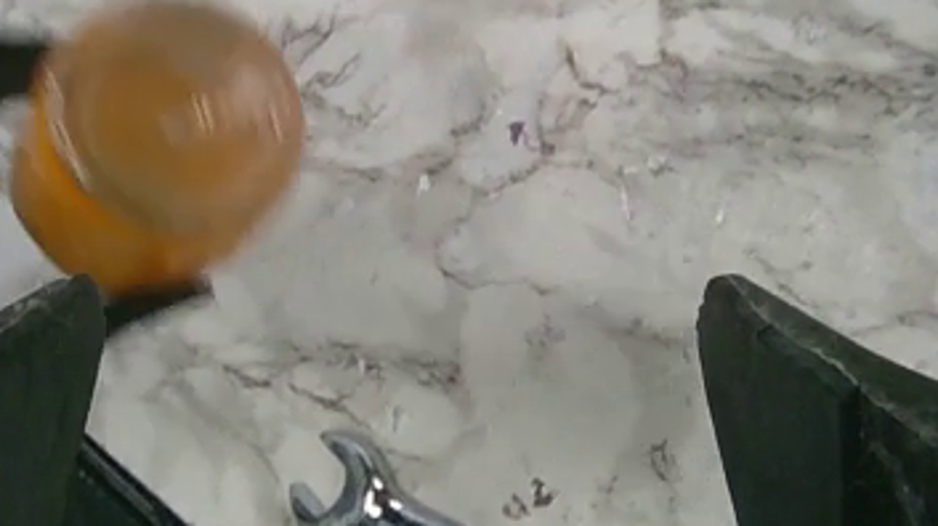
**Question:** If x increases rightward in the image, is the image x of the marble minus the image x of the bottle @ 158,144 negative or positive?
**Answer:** positive

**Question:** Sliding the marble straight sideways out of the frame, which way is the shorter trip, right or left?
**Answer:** right

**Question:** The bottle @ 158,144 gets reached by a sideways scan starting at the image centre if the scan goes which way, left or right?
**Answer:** left

